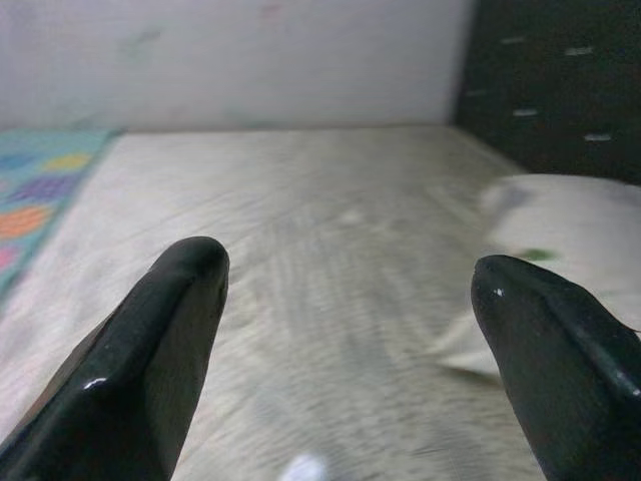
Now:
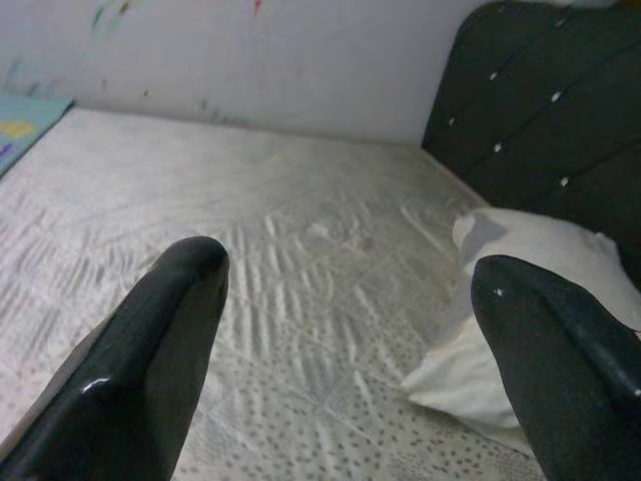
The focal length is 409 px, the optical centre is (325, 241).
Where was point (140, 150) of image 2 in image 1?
[179, 165]
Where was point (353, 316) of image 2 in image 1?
[384, 293]
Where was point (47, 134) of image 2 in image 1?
[98, 162]
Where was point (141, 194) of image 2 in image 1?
[183, 205]
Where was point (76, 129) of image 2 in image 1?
[122, 154]
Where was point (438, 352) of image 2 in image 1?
[463, 317]
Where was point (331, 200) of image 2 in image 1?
[358, 188]
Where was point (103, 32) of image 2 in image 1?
[134, 62]
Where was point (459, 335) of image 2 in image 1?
hidden
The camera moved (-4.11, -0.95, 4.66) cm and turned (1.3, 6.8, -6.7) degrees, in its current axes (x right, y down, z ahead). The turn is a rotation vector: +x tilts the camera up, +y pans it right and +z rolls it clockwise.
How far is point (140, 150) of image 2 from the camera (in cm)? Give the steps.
In image 1: (179, 165)
Lens distortion: small
Without the rotation = (179, 165) rotated by (-1.3, -6.8, 6.7) degrees = (133, 151)
Parallax in x = 133 - 140 = -7 px, too small to triangulate
Depth by eye ≈ 109.1 cm
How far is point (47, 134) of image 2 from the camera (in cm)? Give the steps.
In image 1: (98, 162)
Lens distortion: small
Without the rotation = (98, 162) rotated by (-1.3, -6.8, 6.7) degrees = (43, 135)
Parallax in x = 43 - 47 = -4 px, too small to triangulate
Depth by eye ≈ 105.6 cm
